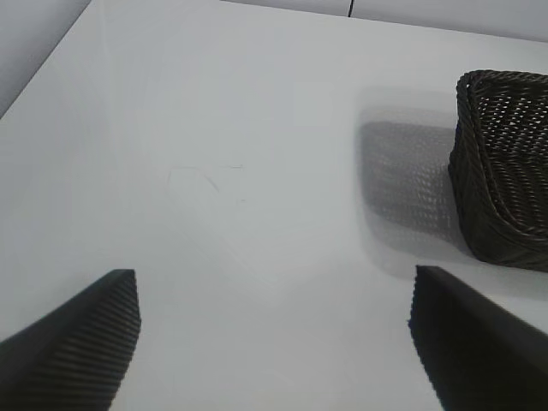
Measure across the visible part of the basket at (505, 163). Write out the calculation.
Physical size ≈ 19.5 cm
Edge pixels: (497, 71), (497, 265)
Size in the image = 265 - 71 = 194 px
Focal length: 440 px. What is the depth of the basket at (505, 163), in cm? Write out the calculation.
Depth = focal length · physical size / size in the image = 440 · 19.5 / 194 = 44.2 cm
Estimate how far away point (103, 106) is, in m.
0.490
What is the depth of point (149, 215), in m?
0.409
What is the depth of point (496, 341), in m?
0.086
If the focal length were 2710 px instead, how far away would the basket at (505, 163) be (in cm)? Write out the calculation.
Depth = focal length · physical size / size in the image = 2710 · 19.5 / 194 = 272.4 cm
